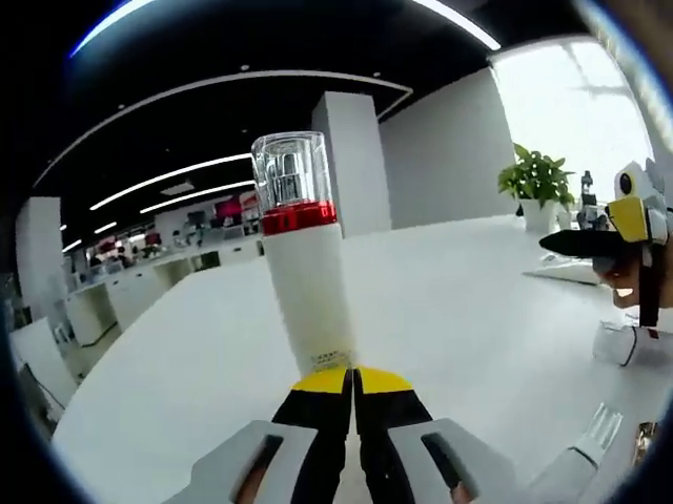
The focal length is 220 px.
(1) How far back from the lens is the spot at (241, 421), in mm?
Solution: 115 millimeters or so.
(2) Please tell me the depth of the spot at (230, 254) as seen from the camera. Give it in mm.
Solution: Looks like 1924 millimeters.
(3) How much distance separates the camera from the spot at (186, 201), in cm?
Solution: It's about 413.6 centimeters away.
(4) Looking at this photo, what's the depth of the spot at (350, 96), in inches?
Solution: About 93.4 inches from the camera.
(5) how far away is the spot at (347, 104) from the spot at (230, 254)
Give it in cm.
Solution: Estimated: 235.3 centimeters.
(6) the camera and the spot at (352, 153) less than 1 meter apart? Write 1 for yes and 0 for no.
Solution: 0
